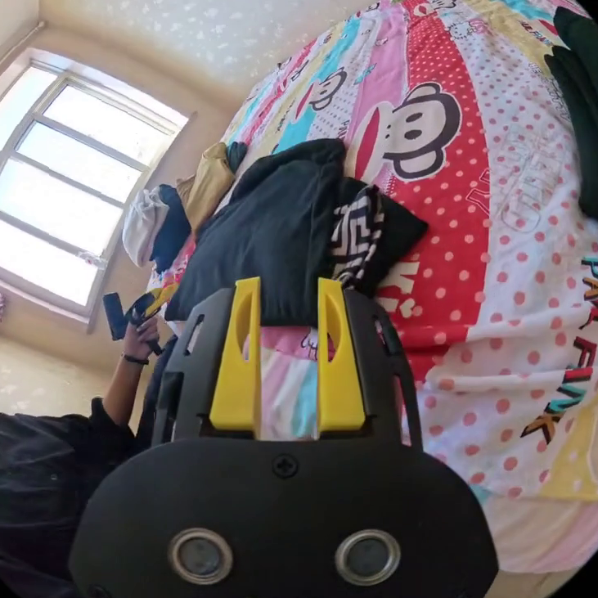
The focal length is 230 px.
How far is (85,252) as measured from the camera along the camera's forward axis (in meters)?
1.18

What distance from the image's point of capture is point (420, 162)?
0.20 metres

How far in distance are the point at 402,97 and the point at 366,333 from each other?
0.39 meters

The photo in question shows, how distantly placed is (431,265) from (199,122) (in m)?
1.99

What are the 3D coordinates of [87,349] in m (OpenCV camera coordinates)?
(-1.506, 0.384, 1.183)

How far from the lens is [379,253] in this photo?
7.18 inches

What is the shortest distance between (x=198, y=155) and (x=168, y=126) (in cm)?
40.7

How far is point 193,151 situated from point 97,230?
0.94 meters

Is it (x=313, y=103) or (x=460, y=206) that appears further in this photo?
(x=313, y=103)

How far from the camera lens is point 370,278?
18.5 centimetres

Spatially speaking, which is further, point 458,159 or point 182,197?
point 182,197

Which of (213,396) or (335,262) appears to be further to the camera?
(335,262)

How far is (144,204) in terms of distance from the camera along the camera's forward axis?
67.0 cm

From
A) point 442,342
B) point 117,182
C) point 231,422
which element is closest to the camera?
point 231,422

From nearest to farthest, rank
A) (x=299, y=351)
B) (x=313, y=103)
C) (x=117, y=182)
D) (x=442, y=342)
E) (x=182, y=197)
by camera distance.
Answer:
(x=442, y=342) < (x=299, y=351) < (x=313, y=103) < (x=182, y=197) < (x=117, y=182)

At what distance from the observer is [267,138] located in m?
0.56

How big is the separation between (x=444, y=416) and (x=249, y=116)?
4.346 feet

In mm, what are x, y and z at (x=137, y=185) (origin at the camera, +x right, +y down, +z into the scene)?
(-1224, -862, 1347)

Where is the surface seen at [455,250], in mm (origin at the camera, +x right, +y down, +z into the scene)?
(121, -36, 152)

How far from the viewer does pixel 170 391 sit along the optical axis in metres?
0.07

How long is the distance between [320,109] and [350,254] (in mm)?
452

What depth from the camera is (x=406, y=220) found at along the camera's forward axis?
6.90 inches

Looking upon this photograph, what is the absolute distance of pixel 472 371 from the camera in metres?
0.11
